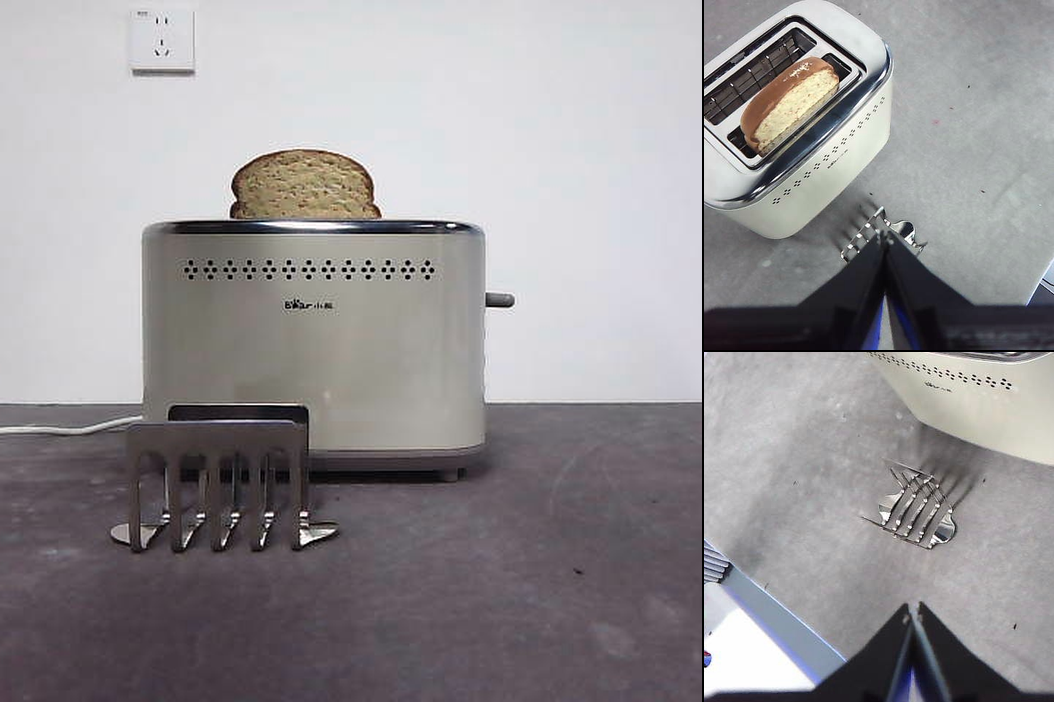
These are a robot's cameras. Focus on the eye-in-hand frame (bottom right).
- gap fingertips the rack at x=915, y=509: 14.4 inches.
